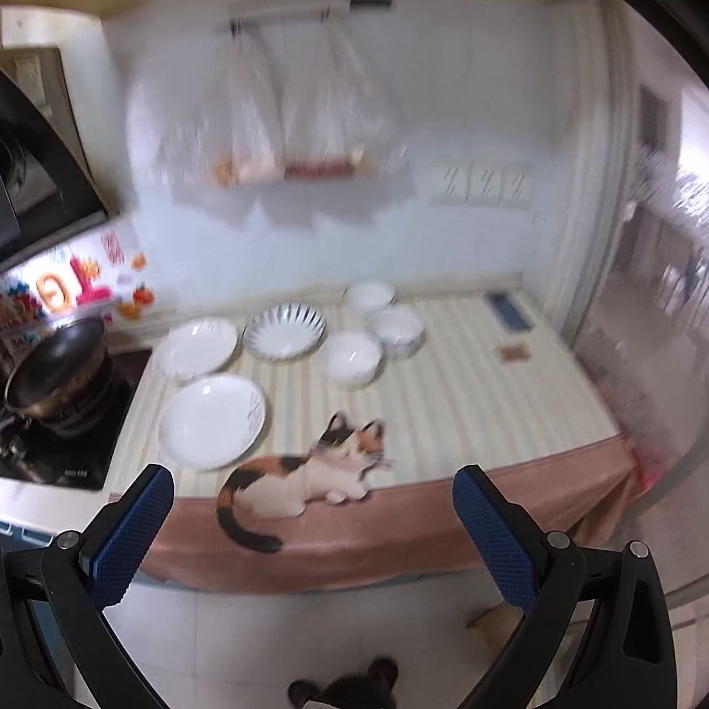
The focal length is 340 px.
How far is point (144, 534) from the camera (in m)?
0.09
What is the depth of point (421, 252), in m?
0.69
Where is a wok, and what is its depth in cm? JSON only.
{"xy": [56, 368], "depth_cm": 63.5}
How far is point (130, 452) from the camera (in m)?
0.56
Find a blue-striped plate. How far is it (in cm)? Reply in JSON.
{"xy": [284, 331], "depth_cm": 74.4}
